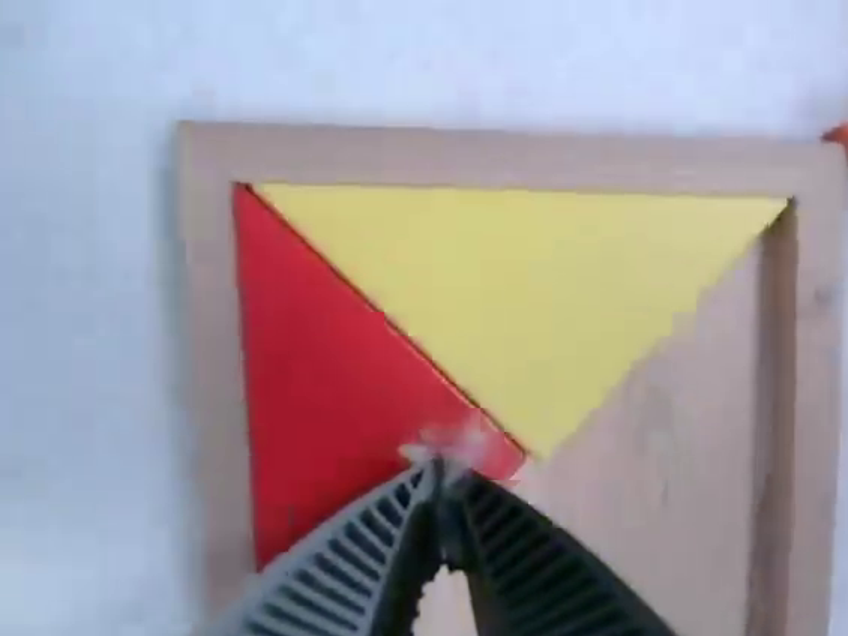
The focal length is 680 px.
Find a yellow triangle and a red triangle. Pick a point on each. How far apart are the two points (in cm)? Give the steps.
Yellow triangle: pixel (532, 293), depth ~ 12.1 cm
Red triangle: pixel (341, 390), depth ~ 11.9 cm
Offset in the image plane ~ 3.8 cm
Depth offset = 12.1 - 11.9 = 0.2 cm
Distance = sqrt(offset in the image plane**2 + depth offset**2) = sqrt(3.8**2 + 0.2**2) = 3.8 cm
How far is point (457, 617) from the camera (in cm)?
13.2
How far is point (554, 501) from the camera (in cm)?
13.3
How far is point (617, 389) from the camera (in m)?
0.131
